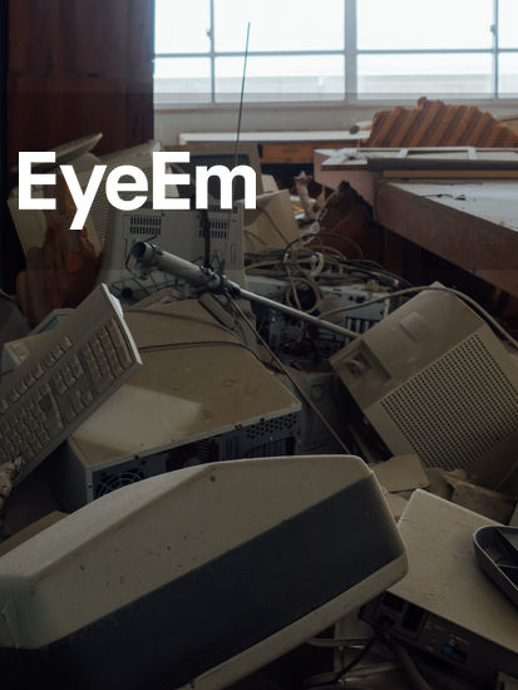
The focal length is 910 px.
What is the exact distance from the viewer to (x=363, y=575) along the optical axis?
0.91 m

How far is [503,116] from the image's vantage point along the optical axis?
6.73 meters

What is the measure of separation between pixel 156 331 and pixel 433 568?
0.76 m

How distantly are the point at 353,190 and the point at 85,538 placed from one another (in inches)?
120

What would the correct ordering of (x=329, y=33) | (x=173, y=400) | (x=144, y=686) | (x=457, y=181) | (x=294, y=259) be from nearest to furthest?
(x=144, y=686)
(x=173, y=400)
(x=294, y=259)
(x=457, y=181)
(x=329, y=33)

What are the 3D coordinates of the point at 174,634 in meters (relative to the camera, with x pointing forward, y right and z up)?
(0.82, -0.07, -0.24)

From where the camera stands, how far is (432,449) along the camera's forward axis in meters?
1.81

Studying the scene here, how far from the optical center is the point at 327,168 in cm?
382

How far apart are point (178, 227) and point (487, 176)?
194cm

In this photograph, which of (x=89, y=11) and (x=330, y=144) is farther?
(x=330, y=144)

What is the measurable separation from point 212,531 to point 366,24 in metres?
6.46

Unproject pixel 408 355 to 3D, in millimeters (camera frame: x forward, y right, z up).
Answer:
(1841, 283, -11)

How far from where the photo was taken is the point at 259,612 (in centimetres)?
86

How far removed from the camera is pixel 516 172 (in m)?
3.65

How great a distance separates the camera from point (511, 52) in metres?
6.96

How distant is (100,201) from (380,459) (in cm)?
104

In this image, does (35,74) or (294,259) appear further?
(35,74)

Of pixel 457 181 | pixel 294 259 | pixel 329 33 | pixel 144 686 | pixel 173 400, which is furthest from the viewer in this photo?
pixel 329 33

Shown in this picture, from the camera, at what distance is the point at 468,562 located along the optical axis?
127cm

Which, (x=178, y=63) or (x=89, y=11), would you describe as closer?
(x=89, y=11)

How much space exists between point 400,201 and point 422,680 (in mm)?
2275

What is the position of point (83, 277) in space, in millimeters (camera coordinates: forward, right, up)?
(2298, -448, 171)

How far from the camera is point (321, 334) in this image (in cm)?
215
